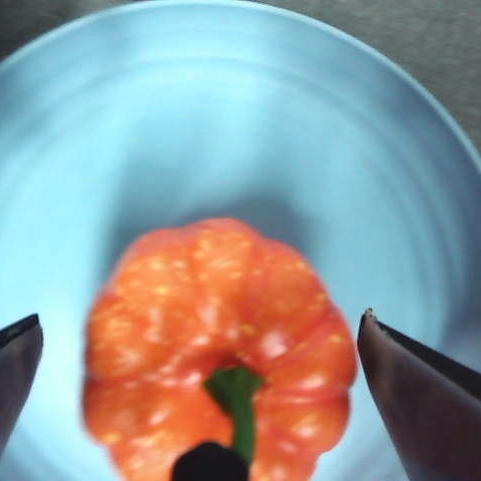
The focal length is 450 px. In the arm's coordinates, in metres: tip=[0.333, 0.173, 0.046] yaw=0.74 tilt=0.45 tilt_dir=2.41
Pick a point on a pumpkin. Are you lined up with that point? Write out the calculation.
Pumpkin: at (219, 332)
Where the gripper would land: (201, 326)
Error right in the image: about 0.005 m
Error up in the image: about 0.001 m
Image right, in the arm's axes = (cos(yaw), sin(yaw)) = (cos(0.74), sin(0.74)) = (0.738, 0.674)
Image up, in the arm's axes = (-sin(yaw), cos(yaw)) = (-0.674, 0.738)
Move = error right * image right + error up * image up = 0.005 * (0.738, 0.674) + 0.001 * (-0.674, 0.738) = (0.003, 0.004) m
Target = tip + move = (0.333, 0.173) + (0.003, 0.004) = (0.336, 0.177) m
Distance to move = sqrt(0.003^2 + 0.004^2) = 0.005 m
Lined up (within 0.02 m)? 0.005 < 0.02, so yes
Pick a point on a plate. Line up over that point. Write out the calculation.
Plate: at (175, 131)
Where the gripper would land: (201, 326)
Error right in the image: about -0.012 m
Error up in the image: about 0.067 m
Image right, in the arm's axes = (cos(yaw), sin(yaw)) = (cos(0.74), sin(0.74)) = (0.738, 0.674)
Image up, in the arm's axes = (-sin(yaw), cos(yaw)) = (-0.674, 0.738)
Move = error right * image right + error up * image up = -0.012 * (0.738, 0.674) + 0.067 * (-0.674, 0.738) = (-0.054, 0.041) m
Target = tip + move = (0.333, 0.173) + (-0.054, 0.041) = (0.279, 0.214) m
Distance to move = sqrt((-0.054)^2 + 0.041^2) = 0.068 m
Lined up already (within 0.02 m)? 0.068 >= 0.02, so no
